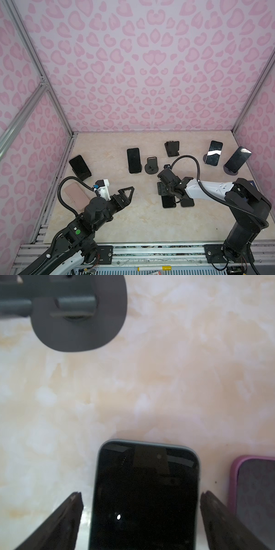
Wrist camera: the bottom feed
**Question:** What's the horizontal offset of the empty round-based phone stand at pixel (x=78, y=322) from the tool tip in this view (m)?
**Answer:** Approximately 0.049 metres left.

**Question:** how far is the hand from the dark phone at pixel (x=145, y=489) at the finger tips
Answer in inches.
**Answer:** My estimate: 0.5 inches.

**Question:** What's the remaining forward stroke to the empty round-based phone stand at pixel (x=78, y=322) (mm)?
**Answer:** About 83 millimetres along the axis.

